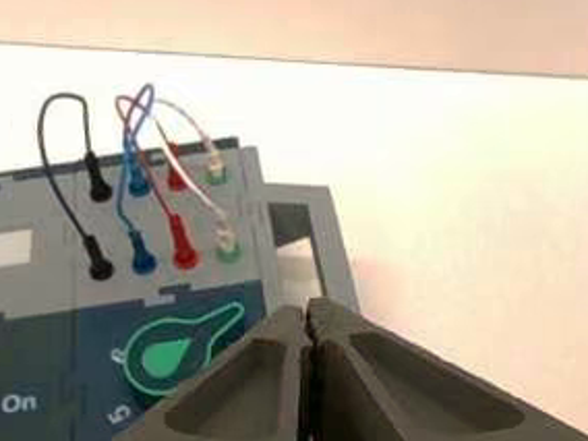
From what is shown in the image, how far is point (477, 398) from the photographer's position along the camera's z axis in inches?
3.88

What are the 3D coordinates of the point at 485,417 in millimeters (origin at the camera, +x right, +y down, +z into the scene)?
(20, 21, 94)

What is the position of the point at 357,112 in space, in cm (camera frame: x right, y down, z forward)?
(4.7, -8.2, 67.0)

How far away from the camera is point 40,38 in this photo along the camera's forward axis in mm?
740

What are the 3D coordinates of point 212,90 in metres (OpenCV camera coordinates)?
(-0.066, -0.105, 0.698)

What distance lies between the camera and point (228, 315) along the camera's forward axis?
440 mm

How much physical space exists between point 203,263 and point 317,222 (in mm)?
69

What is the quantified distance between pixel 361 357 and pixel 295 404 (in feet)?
0.055

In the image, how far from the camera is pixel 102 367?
44.2 centimetres

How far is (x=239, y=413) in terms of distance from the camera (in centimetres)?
9.3

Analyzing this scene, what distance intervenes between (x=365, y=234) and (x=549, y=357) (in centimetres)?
14.1

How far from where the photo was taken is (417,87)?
2.245 feet

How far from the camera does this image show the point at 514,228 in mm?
593

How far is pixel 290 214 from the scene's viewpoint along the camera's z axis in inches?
20.22

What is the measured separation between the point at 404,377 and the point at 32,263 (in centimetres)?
41.3

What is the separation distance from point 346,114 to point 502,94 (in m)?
0.119

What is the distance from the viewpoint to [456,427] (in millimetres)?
92

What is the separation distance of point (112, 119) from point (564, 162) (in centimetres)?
33.8
